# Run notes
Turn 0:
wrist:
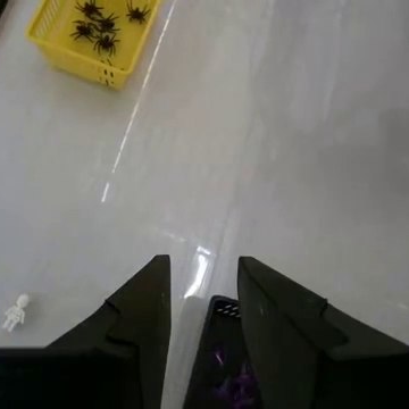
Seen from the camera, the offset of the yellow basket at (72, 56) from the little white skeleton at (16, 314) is 4.7 centimetres right, 25.8 centimetres up and 2.5 centimetres forward.
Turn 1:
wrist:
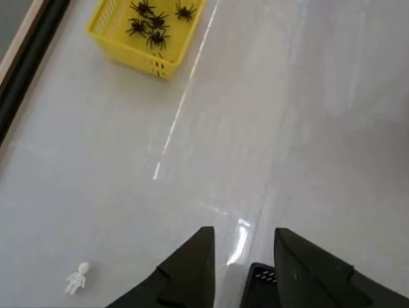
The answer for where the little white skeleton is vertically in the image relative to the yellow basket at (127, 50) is down.
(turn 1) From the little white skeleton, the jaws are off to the right as seen in the photo.
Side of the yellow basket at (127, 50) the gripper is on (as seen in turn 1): right
